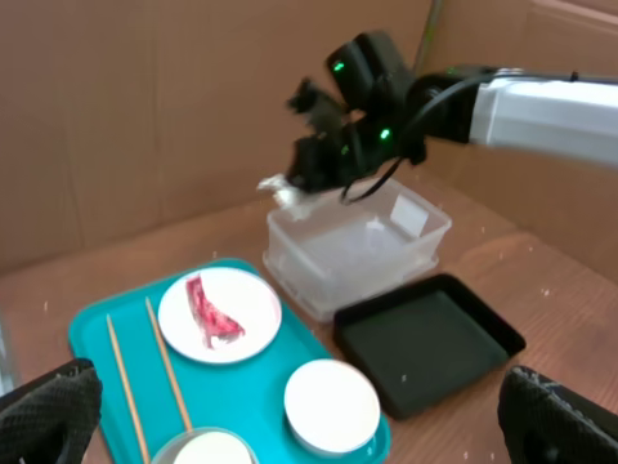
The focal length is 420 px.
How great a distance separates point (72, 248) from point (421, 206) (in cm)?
65.5

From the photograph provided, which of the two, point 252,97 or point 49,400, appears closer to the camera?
point 49,400

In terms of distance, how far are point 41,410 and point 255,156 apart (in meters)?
0.818

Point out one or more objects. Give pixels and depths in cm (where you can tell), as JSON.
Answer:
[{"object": "clear tub", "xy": [358, 245]}, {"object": "black tray", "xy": [429, 342], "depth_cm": 67.9}, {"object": "white bowl", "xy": [331, 406], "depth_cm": 53.8}, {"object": "red wrapper", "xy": [210, 309], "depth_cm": 64.1}, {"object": "crumpled white paper wad", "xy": [280, 193]}]

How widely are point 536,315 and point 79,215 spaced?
0.829m

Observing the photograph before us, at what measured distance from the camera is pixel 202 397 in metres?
0.548

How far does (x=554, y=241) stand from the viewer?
0.955 meters

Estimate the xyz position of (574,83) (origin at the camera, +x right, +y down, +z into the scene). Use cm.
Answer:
(21.5, -12.0, 34.0)

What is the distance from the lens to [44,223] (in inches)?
26.19

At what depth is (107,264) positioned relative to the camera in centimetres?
71.7

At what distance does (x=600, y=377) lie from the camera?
677 millimetres

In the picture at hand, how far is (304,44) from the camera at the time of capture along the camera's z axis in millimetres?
782

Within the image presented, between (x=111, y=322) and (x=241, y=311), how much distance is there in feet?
0.637

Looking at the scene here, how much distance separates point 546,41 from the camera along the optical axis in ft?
2.771

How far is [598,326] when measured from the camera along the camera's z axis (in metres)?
0.770

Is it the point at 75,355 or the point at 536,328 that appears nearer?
the point at 75,355

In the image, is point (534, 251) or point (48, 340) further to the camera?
point (534, 251)

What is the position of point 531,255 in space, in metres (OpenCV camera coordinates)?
(0.485, 0.052, 0.920)
